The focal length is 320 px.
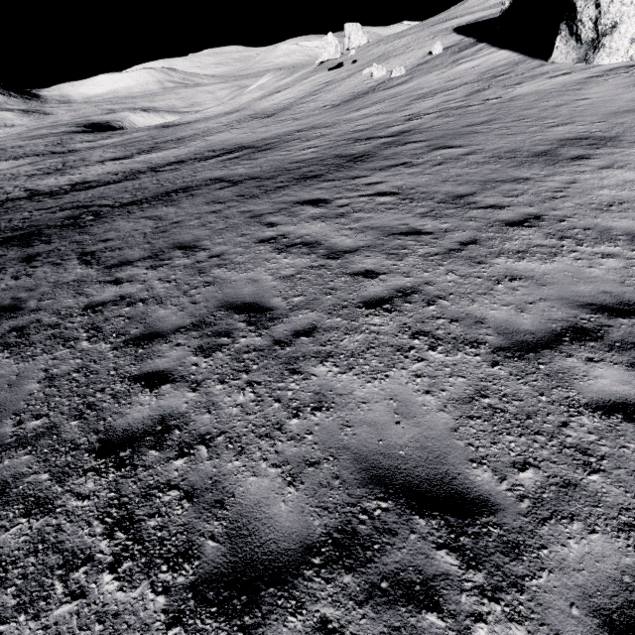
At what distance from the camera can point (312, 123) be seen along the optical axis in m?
27.9

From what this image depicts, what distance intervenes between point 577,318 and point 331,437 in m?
3.94

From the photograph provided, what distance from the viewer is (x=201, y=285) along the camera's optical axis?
6.79m

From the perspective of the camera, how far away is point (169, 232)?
10.0 meters

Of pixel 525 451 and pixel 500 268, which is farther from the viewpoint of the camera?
pixel 500 268

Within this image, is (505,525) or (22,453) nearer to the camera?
(505,525)

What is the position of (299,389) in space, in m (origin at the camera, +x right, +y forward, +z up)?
(-0.24, 4.11, -0.93)

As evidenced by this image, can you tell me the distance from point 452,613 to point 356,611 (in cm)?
69

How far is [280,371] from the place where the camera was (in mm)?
4391

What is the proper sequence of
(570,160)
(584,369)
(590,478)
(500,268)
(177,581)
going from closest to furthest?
(177,581)
(590,478)
(584,369)
(500,268)
(570,160)

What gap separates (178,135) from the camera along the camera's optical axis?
169ft

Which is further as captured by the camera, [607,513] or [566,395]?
[566,395]

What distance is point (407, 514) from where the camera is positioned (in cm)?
284

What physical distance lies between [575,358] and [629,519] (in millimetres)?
1917

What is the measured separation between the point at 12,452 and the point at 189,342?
2420 mm

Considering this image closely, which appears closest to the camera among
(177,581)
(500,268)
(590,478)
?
(177,581)

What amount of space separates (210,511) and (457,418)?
2739mm

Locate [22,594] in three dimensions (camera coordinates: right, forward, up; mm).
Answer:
(-2471, 2658, -2322)

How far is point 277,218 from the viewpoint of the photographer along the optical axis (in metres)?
9.47

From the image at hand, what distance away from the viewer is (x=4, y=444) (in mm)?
3953

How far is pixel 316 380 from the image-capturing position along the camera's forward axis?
4.20 meters

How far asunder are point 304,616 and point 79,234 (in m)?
13.7

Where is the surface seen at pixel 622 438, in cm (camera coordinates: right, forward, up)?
(305, 318, -121)
